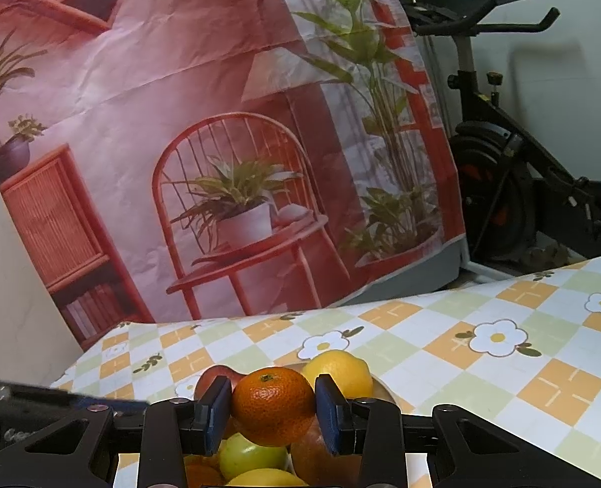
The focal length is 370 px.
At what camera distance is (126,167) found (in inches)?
31.09

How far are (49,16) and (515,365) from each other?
110.5 centimetres

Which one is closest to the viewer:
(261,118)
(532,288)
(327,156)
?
(532,288)

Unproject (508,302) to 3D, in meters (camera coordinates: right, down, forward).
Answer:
(0.216, 0.053, 0.340)

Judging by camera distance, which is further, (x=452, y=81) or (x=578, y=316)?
(x=452, y=81)

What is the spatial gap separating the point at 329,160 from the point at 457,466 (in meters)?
0.972

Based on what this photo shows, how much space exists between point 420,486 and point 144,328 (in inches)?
21.49

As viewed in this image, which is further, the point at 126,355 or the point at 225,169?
the point at 225,169

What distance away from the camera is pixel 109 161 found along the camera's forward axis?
2.528ft

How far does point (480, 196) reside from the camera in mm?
1184

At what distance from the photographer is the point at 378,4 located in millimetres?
967

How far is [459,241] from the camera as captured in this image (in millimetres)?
1232

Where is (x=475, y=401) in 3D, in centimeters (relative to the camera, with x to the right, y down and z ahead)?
(13.3, 11.2, 23.7)

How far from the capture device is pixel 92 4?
679mm

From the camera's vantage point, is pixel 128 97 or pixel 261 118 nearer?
pixel 128 97

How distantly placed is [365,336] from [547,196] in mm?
950

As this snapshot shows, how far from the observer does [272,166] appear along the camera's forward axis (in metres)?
0.933

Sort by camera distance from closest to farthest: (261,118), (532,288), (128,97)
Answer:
(532,288), (128,97), (261,118)

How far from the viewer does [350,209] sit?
1037 mm

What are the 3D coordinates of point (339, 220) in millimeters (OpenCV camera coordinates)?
(107, -66, 1030)

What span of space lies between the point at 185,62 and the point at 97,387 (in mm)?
742

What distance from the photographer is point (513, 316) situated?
0.314 m

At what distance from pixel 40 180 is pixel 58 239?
0.491 feet
